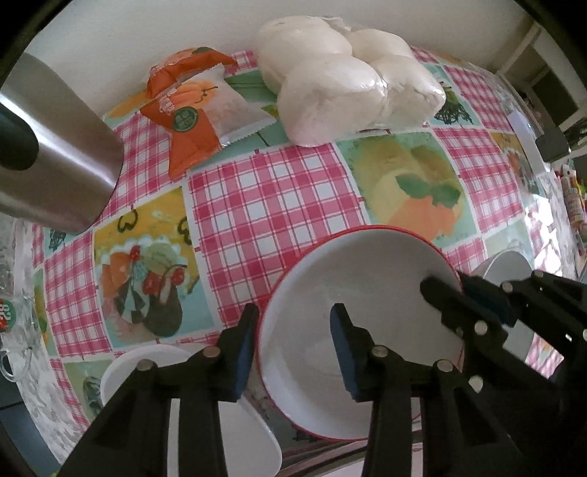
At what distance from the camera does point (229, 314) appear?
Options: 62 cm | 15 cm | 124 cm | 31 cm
15 cm
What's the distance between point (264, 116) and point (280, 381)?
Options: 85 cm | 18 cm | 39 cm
18 cm
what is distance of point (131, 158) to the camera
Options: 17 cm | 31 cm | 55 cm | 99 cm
17 cm
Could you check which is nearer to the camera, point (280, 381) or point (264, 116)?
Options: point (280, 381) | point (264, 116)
point (280, 381)
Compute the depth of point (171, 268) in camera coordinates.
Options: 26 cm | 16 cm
16 cm
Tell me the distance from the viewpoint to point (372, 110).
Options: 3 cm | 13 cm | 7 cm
13 cm
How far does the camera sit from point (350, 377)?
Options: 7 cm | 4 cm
7 cm
